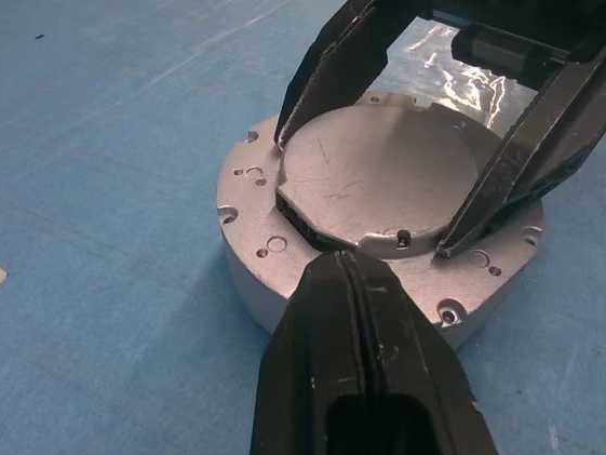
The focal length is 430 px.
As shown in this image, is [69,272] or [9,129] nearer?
[69,272]

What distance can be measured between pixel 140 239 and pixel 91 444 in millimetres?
73

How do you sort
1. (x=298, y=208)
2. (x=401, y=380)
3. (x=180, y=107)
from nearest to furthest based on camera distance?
1. (x=401, y=380)
2. (x=298, y=208)
3. (x=180, y=107)

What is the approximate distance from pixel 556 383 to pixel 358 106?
10.2 cm

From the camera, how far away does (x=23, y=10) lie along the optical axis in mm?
313

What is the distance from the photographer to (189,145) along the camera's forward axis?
19.9 centimetres

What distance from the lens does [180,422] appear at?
0.116m

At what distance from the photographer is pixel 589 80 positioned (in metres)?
0.098

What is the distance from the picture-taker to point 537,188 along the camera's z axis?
101 millimetres

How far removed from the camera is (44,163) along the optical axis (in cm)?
19.0

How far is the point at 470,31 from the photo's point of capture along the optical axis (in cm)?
13.9

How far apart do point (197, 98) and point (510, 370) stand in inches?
7.52

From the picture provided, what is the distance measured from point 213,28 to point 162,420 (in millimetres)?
256

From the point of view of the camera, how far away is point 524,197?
10.2 cm

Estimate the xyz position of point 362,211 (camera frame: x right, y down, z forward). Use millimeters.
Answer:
(15, -4, 108)

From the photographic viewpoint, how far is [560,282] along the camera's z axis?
0.483ft

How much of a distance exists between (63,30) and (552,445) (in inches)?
13.84

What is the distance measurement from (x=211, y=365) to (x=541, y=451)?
93mm

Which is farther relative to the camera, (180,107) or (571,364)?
(180,107)

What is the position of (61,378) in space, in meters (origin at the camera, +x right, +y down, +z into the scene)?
(-0.072, 0.045, 0.123)

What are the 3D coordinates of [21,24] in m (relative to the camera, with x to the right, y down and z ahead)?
(-0.202, -0.146, 0.296)

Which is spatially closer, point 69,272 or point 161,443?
point 161,443

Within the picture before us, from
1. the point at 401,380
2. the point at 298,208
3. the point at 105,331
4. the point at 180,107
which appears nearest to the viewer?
the point at 401,380
